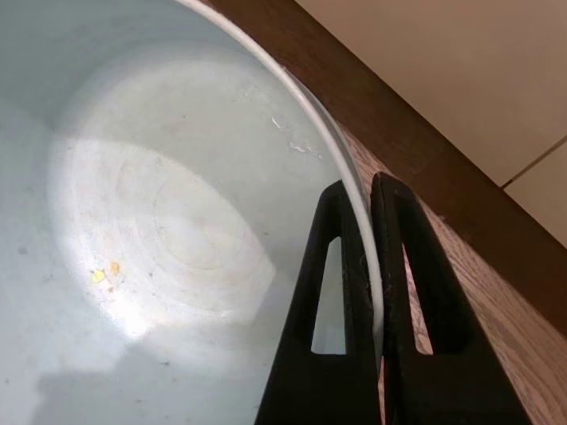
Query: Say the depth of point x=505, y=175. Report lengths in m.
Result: 0.575 m
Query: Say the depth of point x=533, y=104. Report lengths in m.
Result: 0.451 m
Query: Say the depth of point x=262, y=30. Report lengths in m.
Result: 0.804 m
